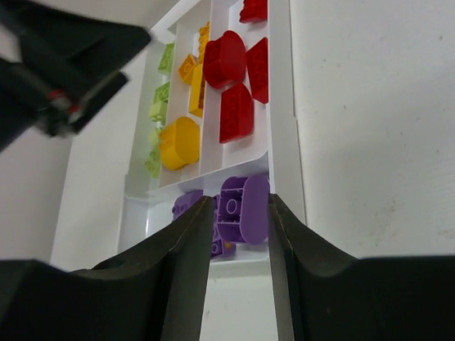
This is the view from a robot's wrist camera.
Q1. If we only count the gripper's forward direction, how far is the red lego @ x=236, y=100 from the fingertips in inches? Just the number.
A1. 7.6

Q2. Sideways, where's the light green lego @ x=164, y=67 compared to the fingertips in inches? Just the number. Use signs: + is right.
A2. -4.9

Q3. Give the depth of the light green lego @ x=164, y=67 relative to the camera. (Unit: inches) Just the number.
A3. 19.4

Q4. Sideways adjustment for the red lego @ x=236, y=100 in inches? Just the number. Use signs: + is right.
A4. -0.4

